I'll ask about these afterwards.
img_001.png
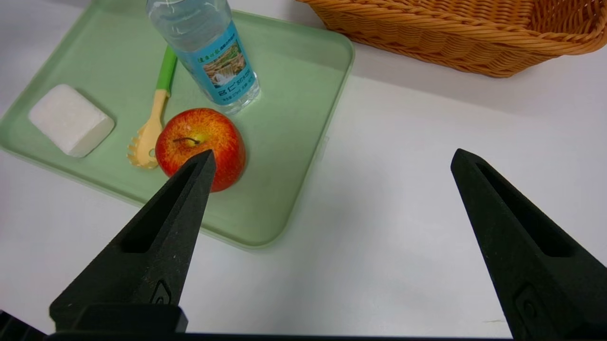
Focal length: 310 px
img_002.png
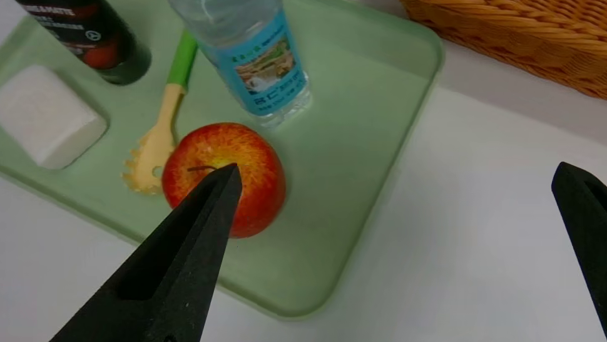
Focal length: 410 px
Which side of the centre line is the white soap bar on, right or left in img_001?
Left
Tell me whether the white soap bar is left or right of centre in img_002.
Left
